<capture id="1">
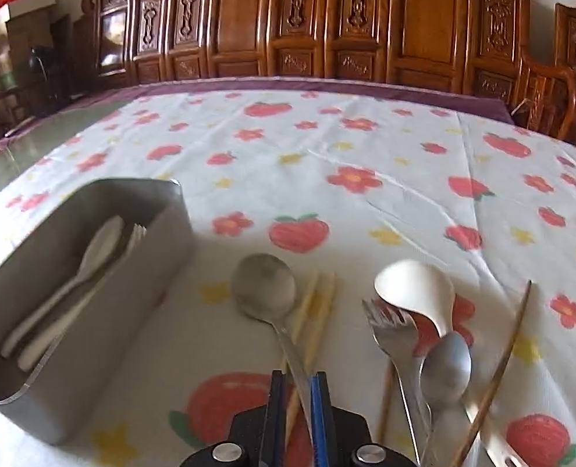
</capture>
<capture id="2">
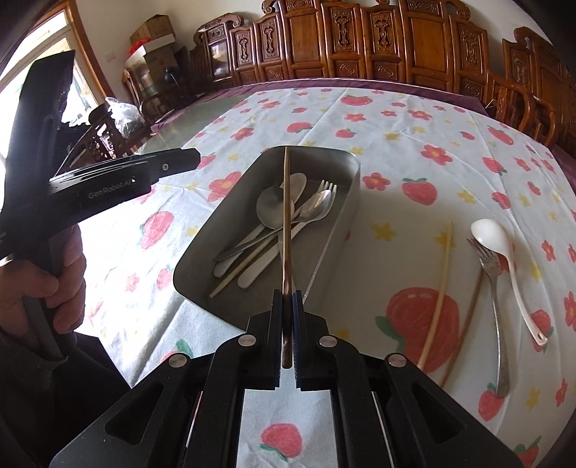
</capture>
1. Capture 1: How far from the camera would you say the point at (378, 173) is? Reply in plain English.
Its depth is about 0.376 meters.
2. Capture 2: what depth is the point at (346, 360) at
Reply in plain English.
The camera is 0.068 meters from the point at (346, 360).
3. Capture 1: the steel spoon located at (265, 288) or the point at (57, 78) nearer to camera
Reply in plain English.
It looks like the steel spoon located at (265, 288) is nearer.
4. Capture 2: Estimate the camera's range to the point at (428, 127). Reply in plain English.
Depth: 0.326 meters.
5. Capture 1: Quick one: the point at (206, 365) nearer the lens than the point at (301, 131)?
yes
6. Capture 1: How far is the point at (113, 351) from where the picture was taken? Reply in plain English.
I'd estimate 0.198 meters.
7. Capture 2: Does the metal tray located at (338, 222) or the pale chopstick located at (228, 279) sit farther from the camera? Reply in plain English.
Looks like the pale chopstick.
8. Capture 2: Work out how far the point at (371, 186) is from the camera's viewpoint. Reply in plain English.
Depth: 0.261 meters.
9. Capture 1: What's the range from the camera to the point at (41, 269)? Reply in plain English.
I'd say 0.254 meters.
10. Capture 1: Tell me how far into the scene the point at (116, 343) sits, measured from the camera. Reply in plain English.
That's 0.202 meters.
